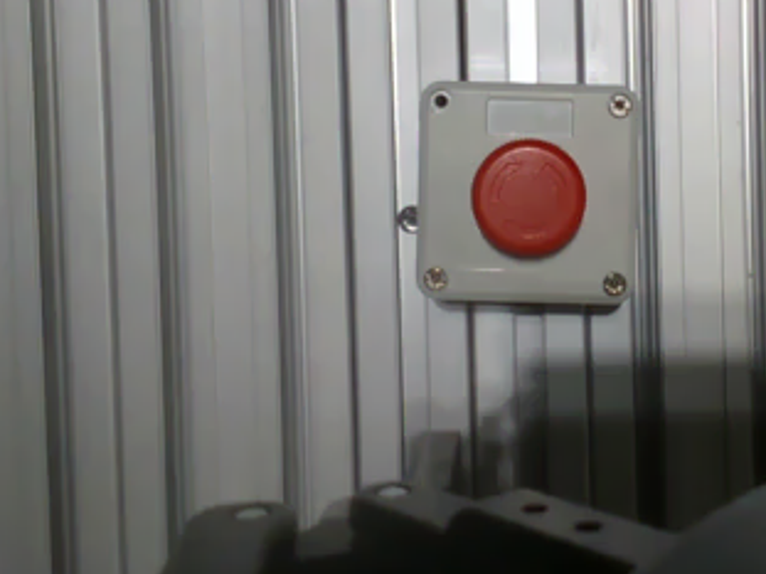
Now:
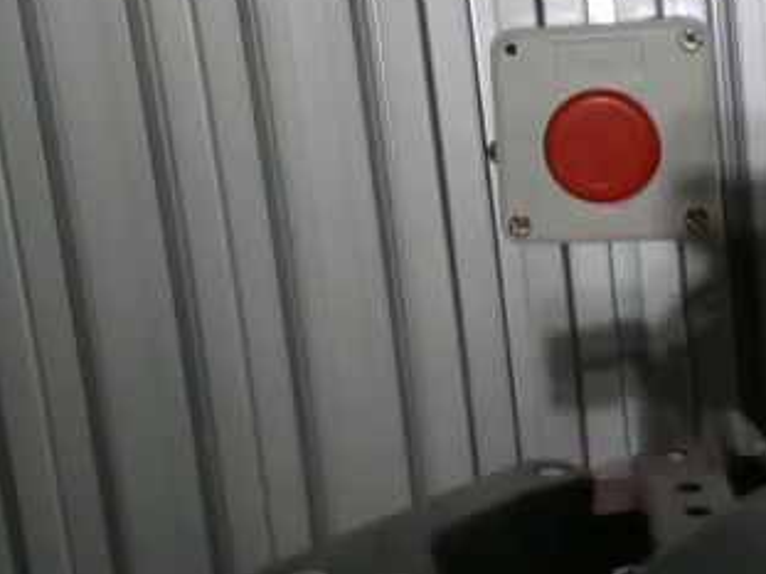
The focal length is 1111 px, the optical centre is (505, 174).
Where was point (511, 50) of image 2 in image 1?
[441, 101]
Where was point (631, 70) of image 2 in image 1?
[561, 128]
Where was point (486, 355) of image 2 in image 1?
[373, 425]
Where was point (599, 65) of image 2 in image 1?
[529, 121]
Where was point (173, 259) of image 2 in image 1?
[45, 300]
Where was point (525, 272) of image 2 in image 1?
[423, 339]
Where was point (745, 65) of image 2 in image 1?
[658, 148]
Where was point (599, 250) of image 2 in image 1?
[501, 321]
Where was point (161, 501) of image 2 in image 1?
out of view
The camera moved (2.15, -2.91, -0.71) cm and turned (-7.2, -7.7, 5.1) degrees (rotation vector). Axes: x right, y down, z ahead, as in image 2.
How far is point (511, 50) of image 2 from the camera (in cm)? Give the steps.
Same point in image 1: (441, 101)
Lens distortion: small
Corrected for the turn = (441, 101) rotated by (7.2, 7.7, -5.1) degrees = (578, -42)
Shift in y = -42 - 50 = -92 px
Pixels from centre = -42 - 174 = -216 px
Depth = (focal length * move down - pixels from centre * move ahead) / shift = (1111 * (-2.91) - (-216) * (-0.71)) / (-92) = (-3233.01 - 153.36) / (-92) = -3386.37 / (-92) = 36.8 cm
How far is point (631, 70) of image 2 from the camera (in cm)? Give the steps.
Same point in image 1: (561, 128)
Lens distortion: small
Corrected for the turn = (561, 128) rotated by (7.2, 7.7, -5.1) degrees = (704, -27)
Shift in y = -27 - 70 = -97 px
Pixels from centre = -27 - 174 = -201 px
Depth = (focal length * move down - pixels from centre * move ahead) / shift = (1111 * (-2.91) - (-201) * (-0.71)) / (-97) = (-3233.01 - 142.71) / (-97) = -3375.72 / (-97) = 34.8 cm
